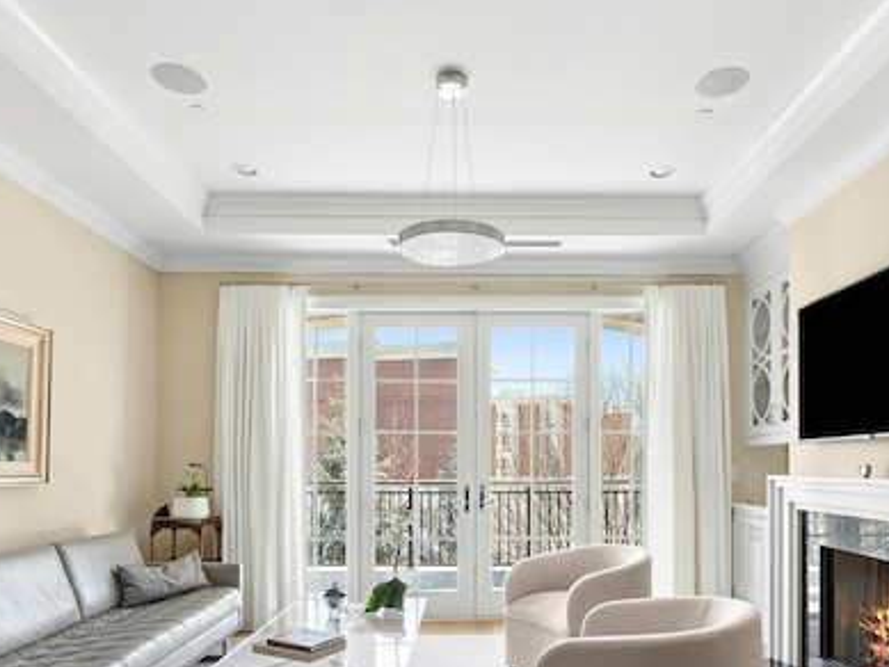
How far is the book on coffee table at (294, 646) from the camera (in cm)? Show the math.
Edge pixels: (258, 640), (343, 649)
Physical span: about 35.5 cm
Span in the image = sqrt((343 - 258)^2 + (649 - 640)^2) = 85 px
Focal length: about 760 px
Depth = focal length * physical span / span in the image = 760 * 35.5 / 85 = 317.4 cm
